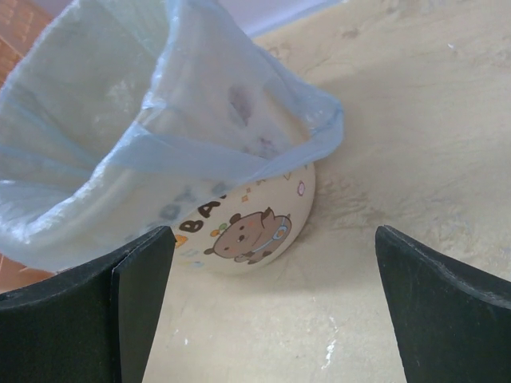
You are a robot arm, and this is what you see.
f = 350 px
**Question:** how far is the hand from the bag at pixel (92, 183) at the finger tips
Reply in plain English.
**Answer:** From the fingertips, the distance to the bag comes to 12.3 centimetres.

